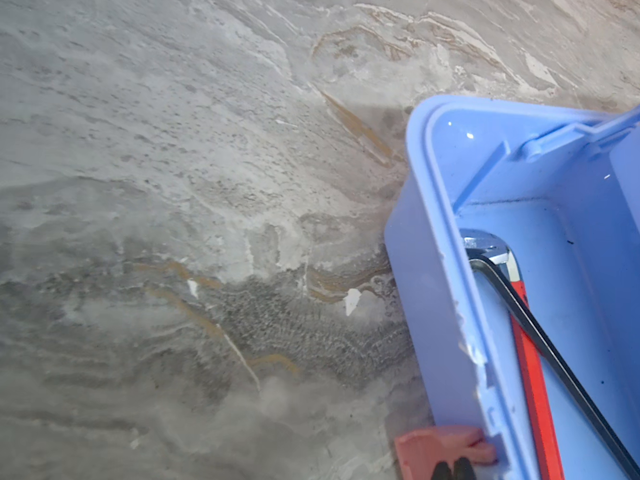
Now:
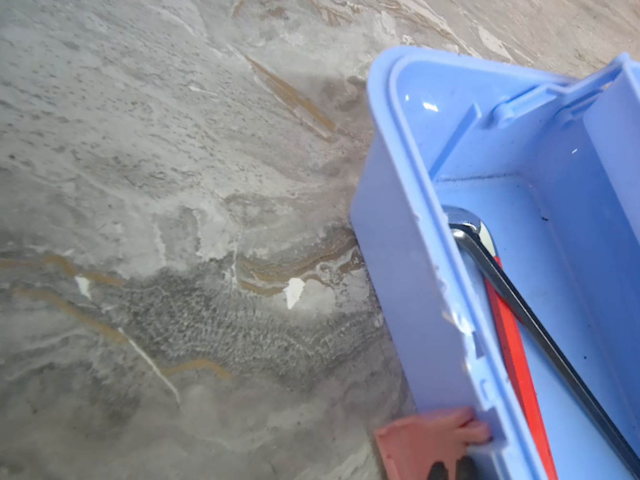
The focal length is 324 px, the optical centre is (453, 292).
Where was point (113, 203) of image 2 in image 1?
[216, 220]
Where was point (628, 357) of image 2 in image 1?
out of view
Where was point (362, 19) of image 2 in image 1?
[420, 52]
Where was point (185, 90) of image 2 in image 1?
[273, 123]
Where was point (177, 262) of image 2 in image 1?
[262, 271]
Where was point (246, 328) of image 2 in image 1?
[313, 330]
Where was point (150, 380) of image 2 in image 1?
[238, 369]
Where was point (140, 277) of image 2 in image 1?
[234, 282]
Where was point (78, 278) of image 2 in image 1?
[189, 281]
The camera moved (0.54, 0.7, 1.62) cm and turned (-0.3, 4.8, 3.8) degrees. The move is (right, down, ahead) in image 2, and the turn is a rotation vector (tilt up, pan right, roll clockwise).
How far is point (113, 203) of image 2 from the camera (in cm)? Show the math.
Same point in image 1: (216, 220)
Lens distortion: small
Without the rotation = (216, 220) rotated by (0.3, -4.8, -3.8) degrees = (166, 231)
Parallax in x = 166 - 113 = 53 px
Pixels from centre = 166 - 453 = -287 px
Depth = (focal length · move right - pixels from centre · move ahead) / parallax = (324 · 0.54 - (-287) · 1.62) / 53 = (174.96 - (-464.94)) / 53 = 639.9 / 53 = 12.1 cm
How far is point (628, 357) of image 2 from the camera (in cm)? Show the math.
Same point in image 1: out of view, so can't triangulate
Estimated depth ≈ 20.1 cm
